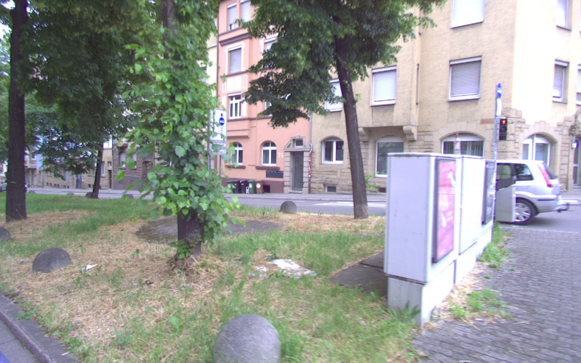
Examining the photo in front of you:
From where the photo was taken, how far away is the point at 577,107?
665 inches

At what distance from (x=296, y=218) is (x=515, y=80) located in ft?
39.6

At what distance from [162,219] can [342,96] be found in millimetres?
5346

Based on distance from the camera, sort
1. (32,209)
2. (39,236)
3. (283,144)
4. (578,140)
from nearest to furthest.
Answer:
1. (39,236)
2. (32,209)
3. (578,140)
4. (283,144)

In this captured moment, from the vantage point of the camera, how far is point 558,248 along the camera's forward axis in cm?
568

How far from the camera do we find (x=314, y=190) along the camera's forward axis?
21.2m

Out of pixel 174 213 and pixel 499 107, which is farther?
pixel 499 107

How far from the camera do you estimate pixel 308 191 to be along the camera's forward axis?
2146cm

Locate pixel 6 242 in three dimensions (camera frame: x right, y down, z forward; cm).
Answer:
(-533, 112, 642)

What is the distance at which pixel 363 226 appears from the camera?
7331 mm

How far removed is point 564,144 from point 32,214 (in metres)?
21.4

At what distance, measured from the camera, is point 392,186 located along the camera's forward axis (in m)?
3.20

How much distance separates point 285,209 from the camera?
10.1 meters

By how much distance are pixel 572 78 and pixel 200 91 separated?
62.0 ft

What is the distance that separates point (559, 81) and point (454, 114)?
4981 millimetres

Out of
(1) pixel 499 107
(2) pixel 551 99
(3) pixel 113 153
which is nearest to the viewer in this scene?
(1) pixel 499 107

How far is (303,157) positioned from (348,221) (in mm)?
13758

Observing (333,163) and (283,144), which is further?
(283,144)

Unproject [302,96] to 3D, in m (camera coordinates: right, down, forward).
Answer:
(0.26, -1.71, 7.35)

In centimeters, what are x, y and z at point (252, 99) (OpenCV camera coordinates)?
(-75, -158, 694)

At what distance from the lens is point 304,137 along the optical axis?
2159 centimetres

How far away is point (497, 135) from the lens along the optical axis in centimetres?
1539

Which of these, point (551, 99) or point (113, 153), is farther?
point (113, 153)
